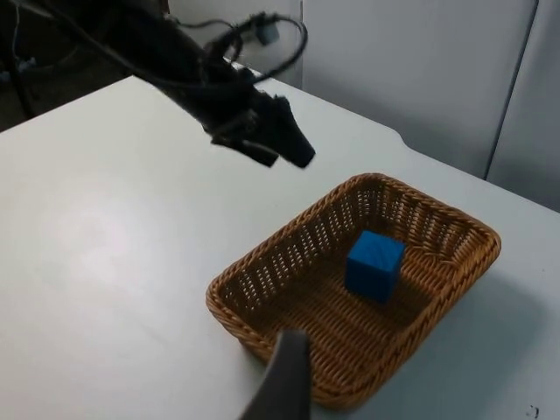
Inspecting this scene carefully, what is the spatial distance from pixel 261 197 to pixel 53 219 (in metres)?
0.282

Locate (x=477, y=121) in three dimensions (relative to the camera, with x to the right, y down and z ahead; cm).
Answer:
(29.9, -15.7, 81.0)

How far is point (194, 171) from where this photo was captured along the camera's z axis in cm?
80.2

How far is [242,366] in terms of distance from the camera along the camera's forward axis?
1.805 feet

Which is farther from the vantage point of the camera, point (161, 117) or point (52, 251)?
point (161, 117)

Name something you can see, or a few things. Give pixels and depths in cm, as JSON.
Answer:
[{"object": "blue cube", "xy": [374, 263], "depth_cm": 57.0}, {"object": "whole basket", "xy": [306, 315], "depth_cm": 58.8}]

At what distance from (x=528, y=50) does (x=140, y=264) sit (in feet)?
1.875

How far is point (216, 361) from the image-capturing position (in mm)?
555

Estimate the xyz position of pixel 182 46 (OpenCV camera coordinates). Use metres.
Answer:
(-0.082, -0.151, 0.453)

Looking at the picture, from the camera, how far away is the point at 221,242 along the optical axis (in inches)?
27.04

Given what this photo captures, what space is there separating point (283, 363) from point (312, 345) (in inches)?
18.63

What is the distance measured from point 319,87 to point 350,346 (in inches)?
23.69

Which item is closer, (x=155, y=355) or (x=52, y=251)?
(x=155, y=355)

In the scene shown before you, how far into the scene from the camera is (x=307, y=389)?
0.289 feet

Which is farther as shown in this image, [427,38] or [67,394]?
[427,38]

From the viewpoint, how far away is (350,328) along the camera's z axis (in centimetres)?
57.4

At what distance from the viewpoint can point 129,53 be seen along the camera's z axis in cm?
43.9

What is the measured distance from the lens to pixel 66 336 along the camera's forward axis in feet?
1.911
